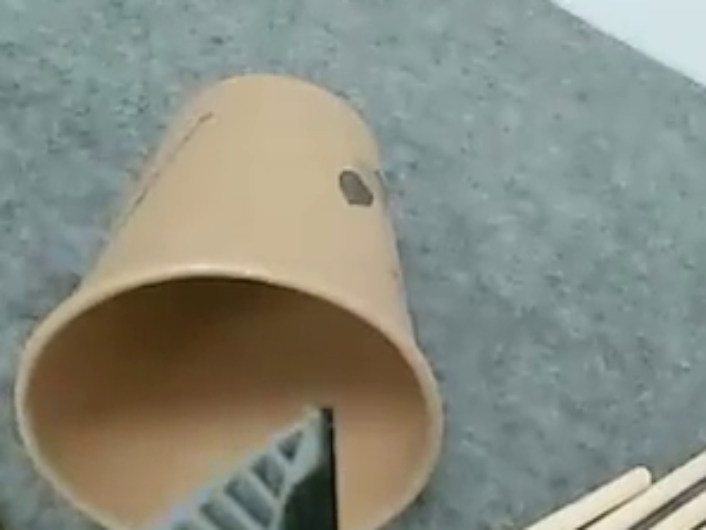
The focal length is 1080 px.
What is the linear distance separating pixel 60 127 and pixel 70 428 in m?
0.100

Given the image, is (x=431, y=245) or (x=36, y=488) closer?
(x=36, y=488)

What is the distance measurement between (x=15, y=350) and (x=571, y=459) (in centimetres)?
12.4

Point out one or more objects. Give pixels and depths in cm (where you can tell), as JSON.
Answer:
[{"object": "tipped paper cup", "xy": [234, 376], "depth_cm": 22.2}, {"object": "grey table", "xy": [692, 291]}]

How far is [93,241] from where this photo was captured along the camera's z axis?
244mm

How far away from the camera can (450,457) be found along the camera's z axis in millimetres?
236

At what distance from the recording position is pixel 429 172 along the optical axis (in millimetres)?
301

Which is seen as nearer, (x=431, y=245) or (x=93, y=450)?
(x=93, y=450)

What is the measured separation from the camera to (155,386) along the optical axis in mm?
211

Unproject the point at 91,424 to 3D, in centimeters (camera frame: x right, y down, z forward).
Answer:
(-4.6, 2.8, 19.4)

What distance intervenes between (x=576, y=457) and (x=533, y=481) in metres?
0.016

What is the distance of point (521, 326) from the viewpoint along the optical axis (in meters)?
0.272

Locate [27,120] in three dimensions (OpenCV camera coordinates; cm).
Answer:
(-7.6, -3.4, 26.3)

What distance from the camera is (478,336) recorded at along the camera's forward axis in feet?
0.866

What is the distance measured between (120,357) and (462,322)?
94mm

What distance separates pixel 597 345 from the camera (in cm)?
27.7

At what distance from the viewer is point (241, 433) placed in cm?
21.2
